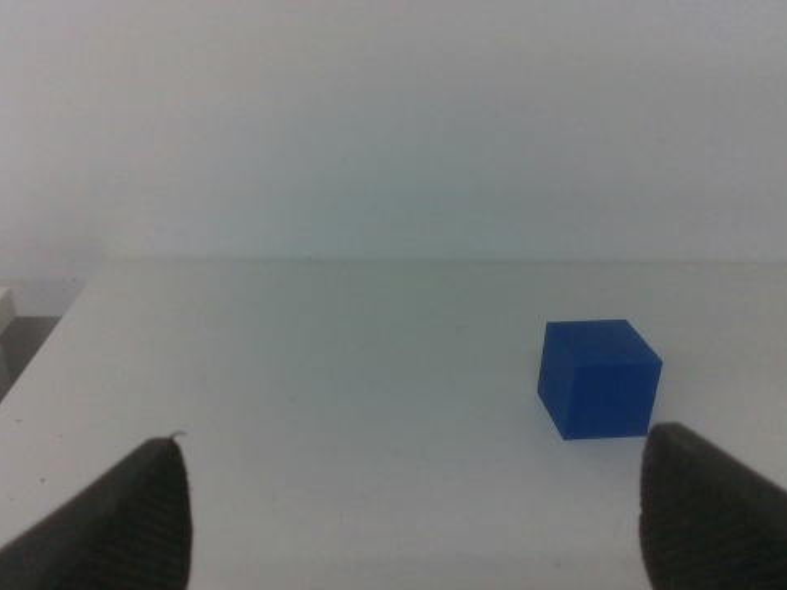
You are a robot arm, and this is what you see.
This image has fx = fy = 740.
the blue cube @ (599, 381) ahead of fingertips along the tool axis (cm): 26.9
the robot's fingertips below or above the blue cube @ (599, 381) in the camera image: below
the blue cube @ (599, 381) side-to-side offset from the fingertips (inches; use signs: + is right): 4.4
